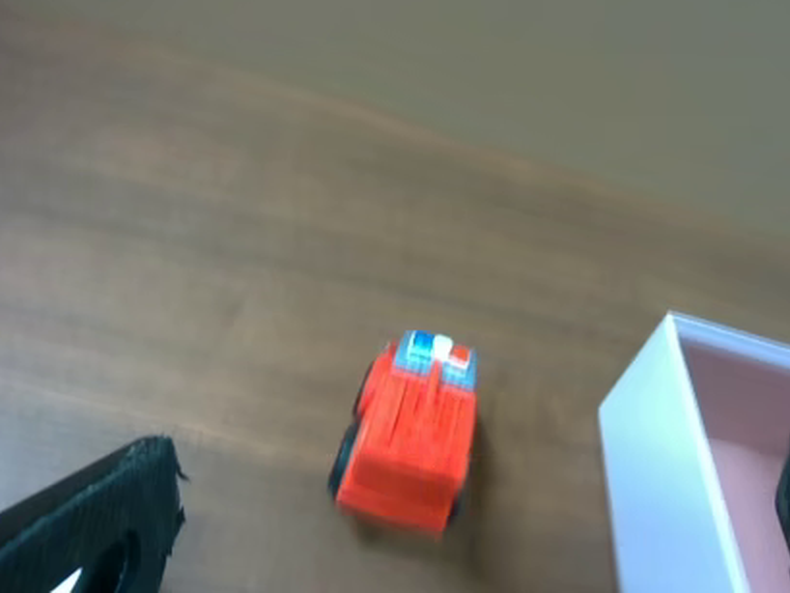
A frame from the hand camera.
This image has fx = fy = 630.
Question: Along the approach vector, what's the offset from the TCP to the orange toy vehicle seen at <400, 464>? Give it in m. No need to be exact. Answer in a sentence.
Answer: Looking down the gripper's axis, the fingertips are behind the orange toy vehicle seen at <400, 464> by 0.13 metres.

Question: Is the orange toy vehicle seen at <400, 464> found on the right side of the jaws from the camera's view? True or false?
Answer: false

